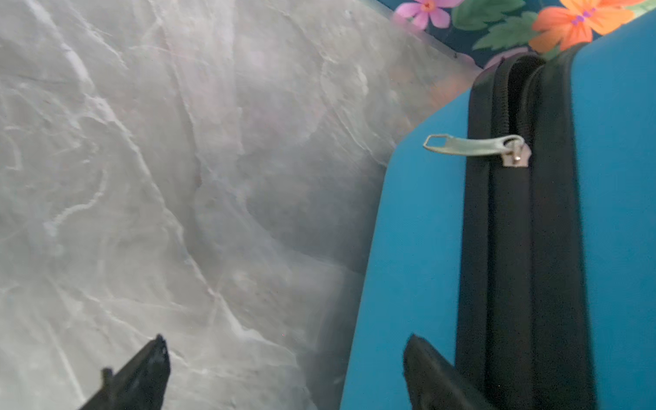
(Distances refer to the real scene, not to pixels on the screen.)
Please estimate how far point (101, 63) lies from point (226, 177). 9.7 centimetres.
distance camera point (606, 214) 10.2 centimetres.
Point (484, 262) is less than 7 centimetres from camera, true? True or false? False.
